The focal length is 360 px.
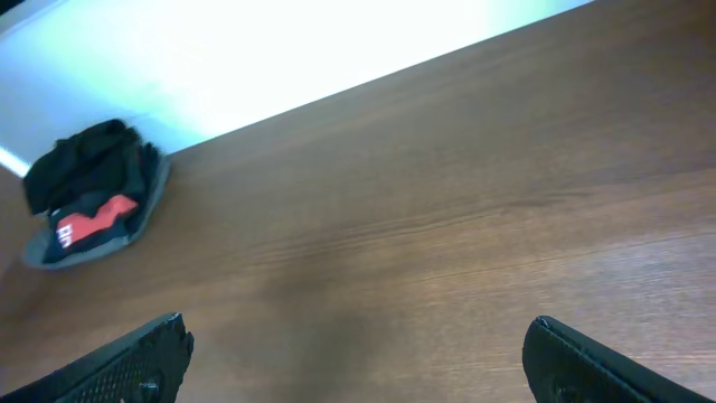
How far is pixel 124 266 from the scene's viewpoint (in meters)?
0.70

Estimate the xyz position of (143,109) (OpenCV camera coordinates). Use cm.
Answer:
(-49.1, -21.3, 83.8)

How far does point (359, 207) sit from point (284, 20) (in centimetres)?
40.2

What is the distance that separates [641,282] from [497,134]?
0.27 meters

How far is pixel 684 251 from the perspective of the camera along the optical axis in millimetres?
350

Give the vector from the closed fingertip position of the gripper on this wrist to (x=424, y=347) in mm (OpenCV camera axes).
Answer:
(75, 123, 295)

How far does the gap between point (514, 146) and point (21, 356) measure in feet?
3.00

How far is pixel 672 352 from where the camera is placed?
0.31m

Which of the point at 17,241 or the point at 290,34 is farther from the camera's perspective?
the point at 17,241

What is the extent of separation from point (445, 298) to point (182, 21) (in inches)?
27.09

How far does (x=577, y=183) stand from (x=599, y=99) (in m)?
0.16

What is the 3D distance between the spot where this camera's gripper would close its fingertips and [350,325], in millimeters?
365

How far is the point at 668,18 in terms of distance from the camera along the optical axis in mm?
556

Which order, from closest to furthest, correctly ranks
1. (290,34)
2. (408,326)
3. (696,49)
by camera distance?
1. (408,326)
2. (696,49)
3. (290,34)

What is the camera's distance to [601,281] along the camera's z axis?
1.189 ft

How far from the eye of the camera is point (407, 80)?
0.73 m

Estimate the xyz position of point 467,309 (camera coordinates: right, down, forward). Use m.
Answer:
(0.123, 0.119, 0.398)

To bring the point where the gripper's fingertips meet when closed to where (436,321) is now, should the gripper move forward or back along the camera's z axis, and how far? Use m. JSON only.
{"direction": "forward", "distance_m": 0.307}

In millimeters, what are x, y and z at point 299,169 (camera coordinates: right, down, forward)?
(-104, -58, 679)

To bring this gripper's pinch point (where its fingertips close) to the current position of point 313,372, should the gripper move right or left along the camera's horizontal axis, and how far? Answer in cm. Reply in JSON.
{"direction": "left", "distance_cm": 4.7}

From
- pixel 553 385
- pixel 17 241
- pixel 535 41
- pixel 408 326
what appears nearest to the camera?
pixel 553 385

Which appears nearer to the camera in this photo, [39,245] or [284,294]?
[284,294]

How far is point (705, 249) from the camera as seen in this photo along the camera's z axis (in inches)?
13.59

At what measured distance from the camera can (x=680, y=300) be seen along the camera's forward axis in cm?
32.7

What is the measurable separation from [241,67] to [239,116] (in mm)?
128

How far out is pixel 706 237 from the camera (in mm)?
351

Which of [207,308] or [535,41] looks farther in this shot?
[535,41]
